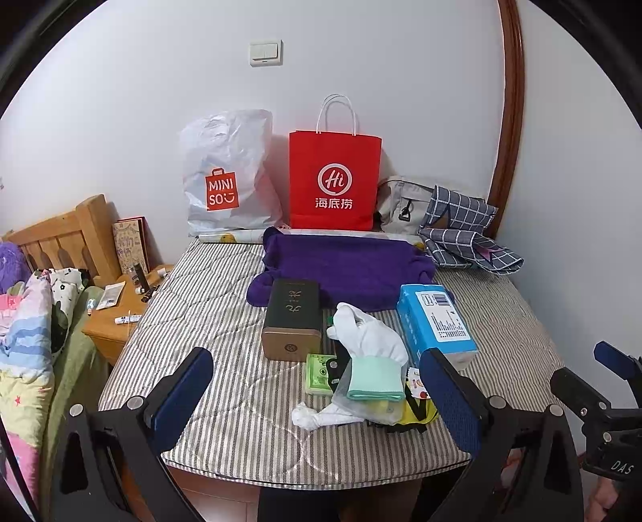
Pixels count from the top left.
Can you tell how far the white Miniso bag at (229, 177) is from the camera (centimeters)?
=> The depth is 52.3 centimeters.
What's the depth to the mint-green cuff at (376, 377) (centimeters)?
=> 28.6 centimeters or so.
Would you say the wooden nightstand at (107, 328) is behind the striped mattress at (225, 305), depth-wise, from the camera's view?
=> yes
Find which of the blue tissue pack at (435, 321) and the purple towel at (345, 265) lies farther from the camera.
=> The purple towel is further.
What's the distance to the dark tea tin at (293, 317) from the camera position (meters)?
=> Roughly 0.337 meters from the viewpoint.
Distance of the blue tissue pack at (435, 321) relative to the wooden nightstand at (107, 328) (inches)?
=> Approximately 33.8 inches.
